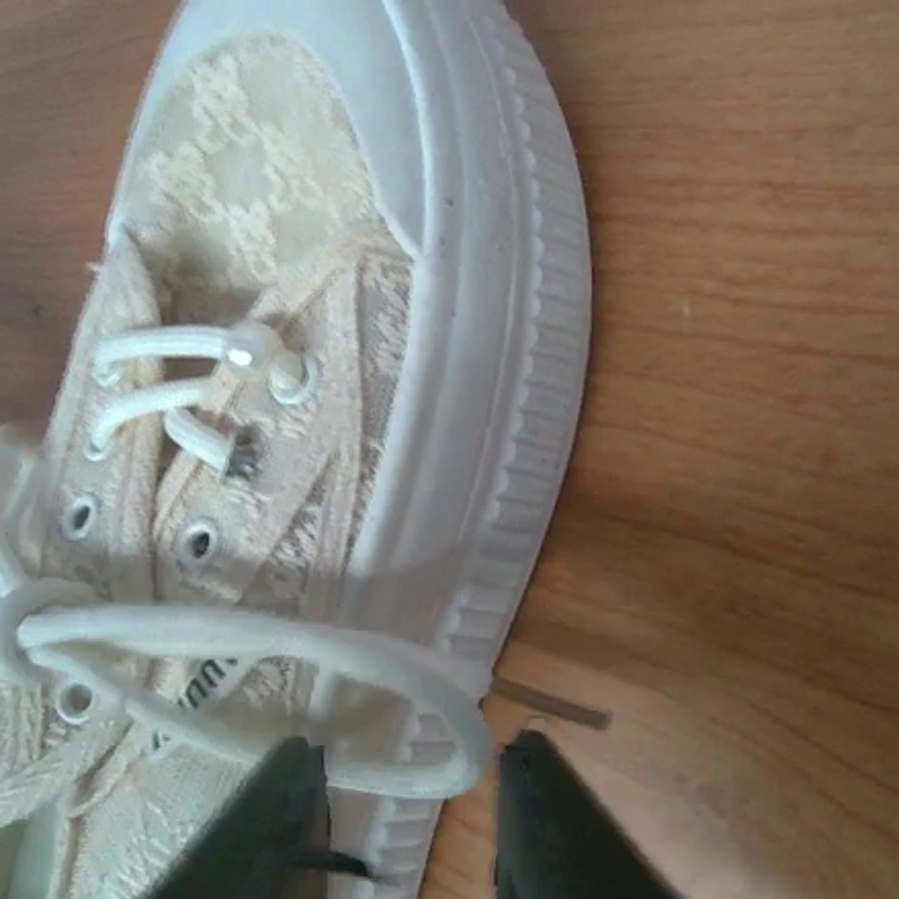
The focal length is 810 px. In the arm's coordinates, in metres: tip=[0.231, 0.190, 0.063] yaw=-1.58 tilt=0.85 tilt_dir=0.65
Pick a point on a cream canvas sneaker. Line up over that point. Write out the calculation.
Cream canvas sneaker: pixel (267, 533)
Going straight down, the gripper lands at: (595, 734)
Gap right in the image ≈ -0.030 m
Gap up in the image ≈ 0.031 m
Image right, in the arm's axes = (cos(yaw), sin(yaw)) = (cos(-1.58), sin(-1.58)) = (-0.009, -1.000)
Image up, in the arm's axes = (-sin(yaw), cos(yaw)) = (1.000, -0.009)
Move = gap right × image right + gap up × image up = -0.030 × (-0.009, -1.000) + 0.031 × (1.000, -0.009) = (0.031, 0.030) m
Goal = tip + move = (0.231, 0.190) + (0.031, 0.030) = (0.262, 0.220) m
Distance to move = √(0.031² + 0.030²) = 0.043 m
Already lined up (within 0.02 m)? 0.043 ≥ 0.02, so no
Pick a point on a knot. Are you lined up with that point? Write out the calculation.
Knot: pixel (39, 594)
Going straight down, the gripper lands at: (595, 734)
Gap right in the image ≈ -0.064 m
Gap up in the image ≈ 0.021 m
Image right, in the arm's axes = (cos(yaw), sin(yaw)) = (cos(-1.58), sin(-1.58)) = (-0.009, -1.000)
Image up, in the arm's axes = (-sin(yaw), cos(yaw)) = (1.000, -0.009)
Move = gap right × image right + gap up × image up = -0.064 × (-0.009, -1.000) + 0.021 × (1.000, -0.009) = (0.022, 0.064) m
Goal = tip + move = (0.231, 0.190) + (0.022, 0.064) = (0.253, 0.254) m
Distance to move = √(0.022² + 0.064²) = 0.068 m
Lined up (within 0.02 m)? 0.068 ≥ 0.02, so no
